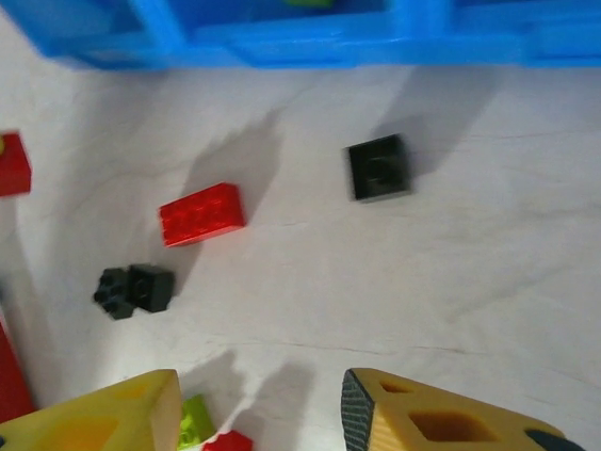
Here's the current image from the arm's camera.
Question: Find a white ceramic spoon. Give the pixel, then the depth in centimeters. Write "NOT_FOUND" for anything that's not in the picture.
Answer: NOT_FOUND

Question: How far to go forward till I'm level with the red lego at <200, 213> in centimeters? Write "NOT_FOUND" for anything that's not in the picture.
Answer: 20.6

